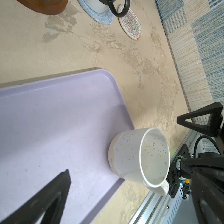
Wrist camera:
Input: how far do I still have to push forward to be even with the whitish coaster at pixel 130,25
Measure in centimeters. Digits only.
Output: 40.1
